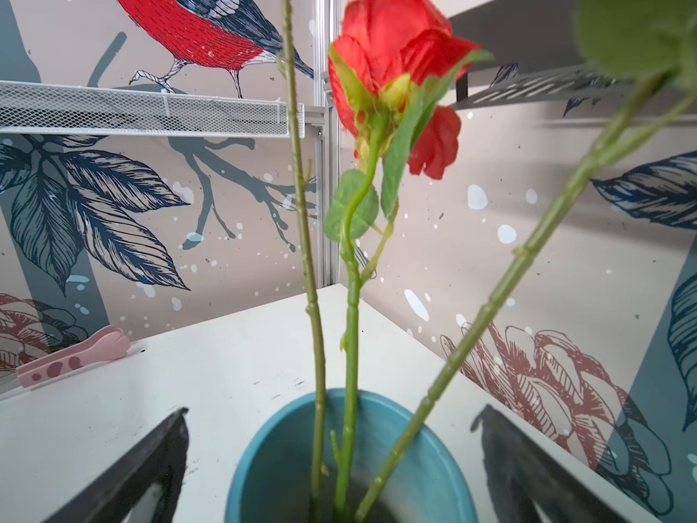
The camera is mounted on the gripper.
Q1. Which is closer: the spot at [188, 228], the spot at [481, 288]?
a. the spot at [481, 288] b. the spot at [188, 228]
A1. a

Q2. In this image, is the spot at [658, 480] over 21 cm away from the camera?
a. Yes b. No
A2. a

Q3. From this vantage point, how far off is the spot at [10, 45]?
a. 77.9 cm b. 37.1 cm c. 163.5 cm
A3. b

Q4. Say the depth of the spot at [237, 338].
a. 31.1 cm b. 50.5 cm c. 19.2 cm
A4. b

